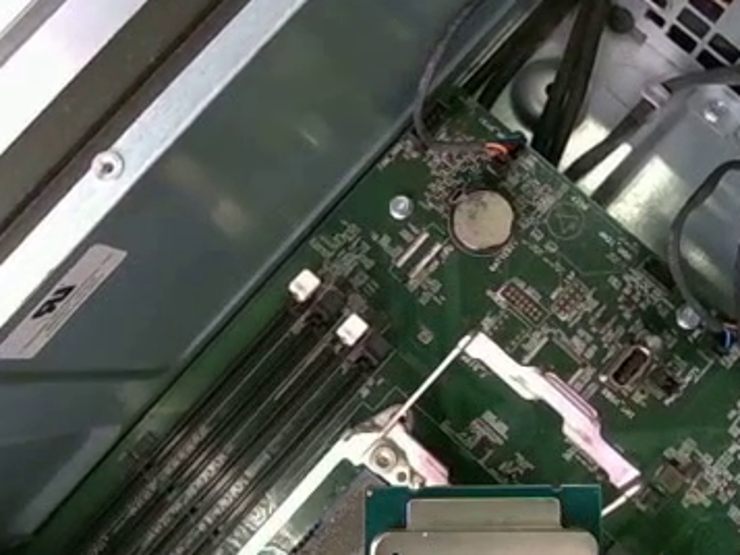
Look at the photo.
Question: How far back from the lens is the spot at pixel (585, 297)?
A: 0.463 m
B: 0.266 m
C: 0.153 m
D: 0.088 m
Answer: B

Question: Estimate the camera's range to the spot at pixel (245, 121).
A: 0.152 m
B: 0.289 m
Answer: A

Question: Is the spot at pixel (81, 235) nearer to the point the photo was taken from than the spot at pixel (712, 336)?
A: No
B: Yes
Answer: B

Question: I want to know how far the spot at pixel (519, 5) is from the spot at pixel (81, 235).
A: 0.049 m
B: 0.097 m
C: 0.024 m
D: 0.192 m
Answer: D

Question: hey which is further back, the spot at pixel (156, 133) or the spot at pixel (593, 266)
A: the spot at pixel (156, 133)
B: the spot at pixel (593, 266)
Answer: B

Question: Need depth of the spot at pixel (519, 5) from the camera.
A: 0.273 m
B: 0.444 m
Answer: A

Question: how far is it the spot at pixel (585, 297) to the spot at pixel (245, 121)
A: 0.151 m
B: 0.093 m
Answer: A

Question: Tell me the distance between the spot at pixel (156, 133) and the spot at pixel (593, 266).
A: 0.247 m
B: 0.176 m
C: 0.348 m
D: 0.125 m
Answer: B

